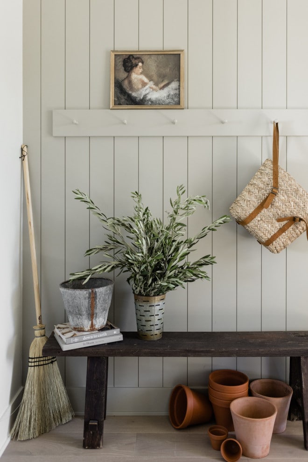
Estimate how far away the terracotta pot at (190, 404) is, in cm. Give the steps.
Opposite edges: (182, 384), (182, 429)
True size ≈ 20.9 cm
Size in pixels = 429 − 384 = 45 px
Focal length ≈ 340 px
Distance from the camera = focal length × true size ÷ size in pixels = 340 × 20.9 ÷ 45 = 157.9 cm
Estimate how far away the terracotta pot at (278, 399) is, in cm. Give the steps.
Opposite edges: (253, 380), (283, 432)
True size ≈ 28.1 cm
Size in pixels = √((283 − 253)² + (432 − 380)²) = 60 px
Distance from the camera = focal length × true size ÷ size in pixels = 340 × 28.1 ÷ 60 = 159.2 cm
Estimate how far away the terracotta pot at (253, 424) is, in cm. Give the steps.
Opposite edges: (254, 396), (254, 459)
True size ≈ 25.1 cm
Size in pixels = 459 − 396 = 63 px
Distance from the camera = focal length × true size ÷ size in pixels = 340 × 25.1 ÷ 63 = 135.5 cm
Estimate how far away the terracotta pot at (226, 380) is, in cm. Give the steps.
Opposite edges: (208, 379), (248, 383)
True size ≈ 19.8 cm
Size in pixels = √((248 − 208)² + (383 − 379)²) = 40 px
Distance from the camera = focal length × true size ÷ size in pixels = 340 × 19.8 ÷ 40 = 168.3 cm
